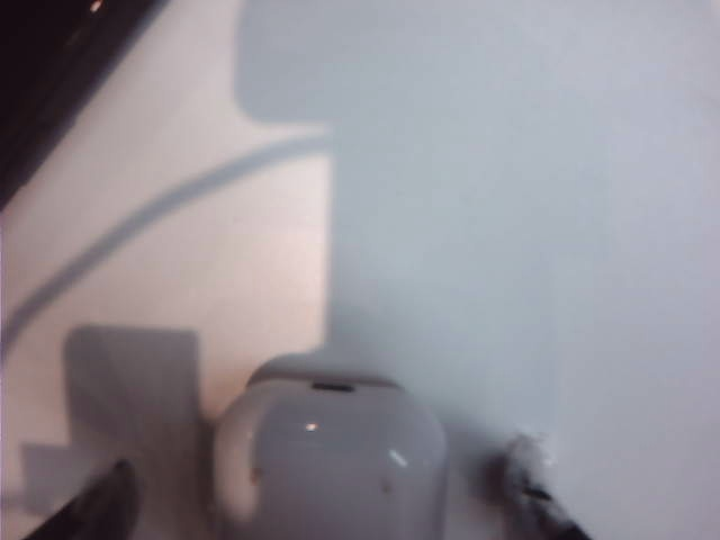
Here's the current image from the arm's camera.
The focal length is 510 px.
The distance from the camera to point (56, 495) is 11.8 cm.
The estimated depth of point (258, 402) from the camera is 9.2 cm.
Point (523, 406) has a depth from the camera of 10.1 cm.
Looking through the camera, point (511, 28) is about 8.9 cm away.
